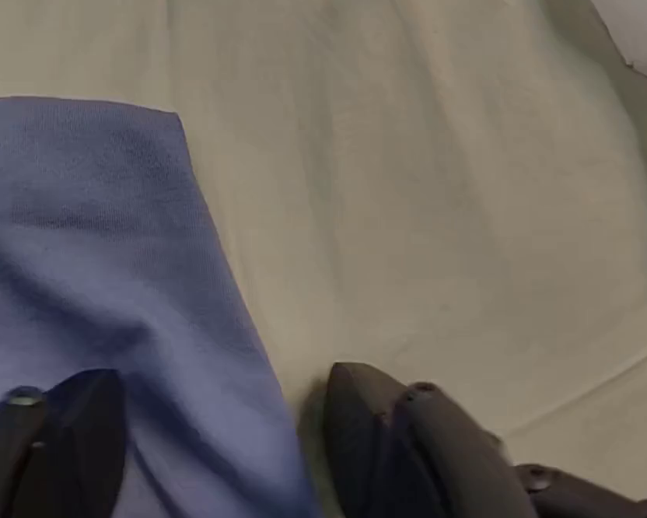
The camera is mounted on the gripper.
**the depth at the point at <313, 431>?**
About 0.115 m.

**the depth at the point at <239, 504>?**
About 0.100 m.

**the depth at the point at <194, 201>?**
About 0.123 m.

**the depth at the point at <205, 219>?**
About 0.123 m.

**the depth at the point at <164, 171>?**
About 0.123 m.

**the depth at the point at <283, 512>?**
About 0.101 m.

